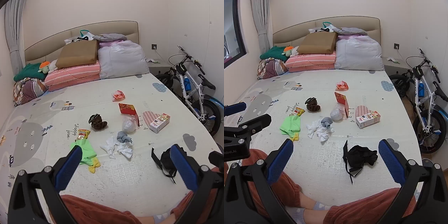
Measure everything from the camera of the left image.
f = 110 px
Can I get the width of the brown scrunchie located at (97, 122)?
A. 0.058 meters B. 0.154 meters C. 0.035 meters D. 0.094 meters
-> D. 0.094 meters
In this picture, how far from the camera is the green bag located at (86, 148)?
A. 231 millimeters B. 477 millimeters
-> B. 477 millimeters
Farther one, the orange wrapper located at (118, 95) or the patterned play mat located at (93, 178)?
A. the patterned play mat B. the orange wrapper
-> B. the orange wrapper
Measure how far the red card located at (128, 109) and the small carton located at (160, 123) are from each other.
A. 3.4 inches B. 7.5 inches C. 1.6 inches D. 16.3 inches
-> B. 7.5 inches
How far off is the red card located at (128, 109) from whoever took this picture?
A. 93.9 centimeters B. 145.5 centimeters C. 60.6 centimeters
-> C. 60.6 centimeters
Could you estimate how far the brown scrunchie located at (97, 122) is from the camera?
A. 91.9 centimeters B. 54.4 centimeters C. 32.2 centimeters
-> B. 54.4 centimeters
